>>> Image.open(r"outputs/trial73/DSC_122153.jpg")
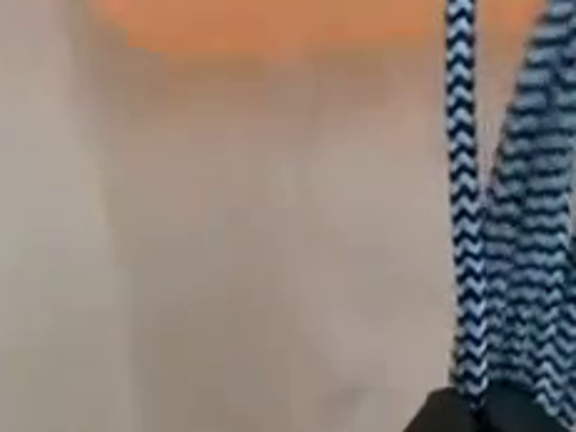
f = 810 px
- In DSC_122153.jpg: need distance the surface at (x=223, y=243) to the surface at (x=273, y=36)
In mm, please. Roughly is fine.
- I get 57 mm.
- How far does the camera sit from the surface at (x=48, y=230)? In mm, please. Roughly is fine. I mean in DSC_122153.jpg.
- Roughly 208 mm.
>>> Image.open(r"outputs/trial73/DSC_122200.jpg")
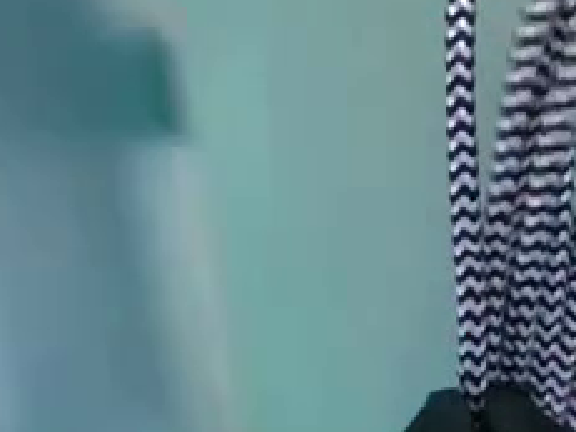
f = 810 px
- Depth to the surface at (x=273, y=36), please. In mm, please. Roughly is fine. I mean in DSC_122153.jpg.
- It's roughly 224 mm from the lens.
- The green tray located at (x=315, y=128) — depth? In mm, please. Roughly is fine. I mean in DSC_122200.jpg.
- Close to 179 mm.
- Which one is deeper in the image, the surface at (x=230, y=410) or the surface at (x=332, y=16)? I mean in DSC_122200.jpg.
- The surface at (x=230, y=410) is more distant.
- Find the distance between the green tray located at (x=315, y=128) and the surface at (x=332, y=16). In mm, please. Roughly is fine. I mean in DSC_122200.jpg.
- Around 24 mm.
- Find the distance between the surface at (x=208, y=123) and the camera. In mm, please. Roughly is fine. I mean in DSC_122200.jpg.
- The depth is 195 mm.
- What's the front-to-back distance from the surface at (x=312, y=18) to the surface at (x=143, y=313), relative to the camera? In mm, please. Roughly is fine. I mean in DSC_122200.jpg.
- By about 46 mm.
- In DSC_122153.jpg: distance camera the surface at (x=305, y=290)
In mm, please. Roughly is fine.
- Its depth is about 221 mm.
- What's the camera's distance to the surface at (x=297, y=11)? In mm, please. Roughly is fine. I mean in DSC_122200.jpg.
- About 175 mm from the camera.
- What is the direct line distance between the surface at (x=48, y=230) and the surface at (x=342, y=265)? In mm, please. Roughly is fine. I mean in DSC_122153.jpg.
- 76 mm
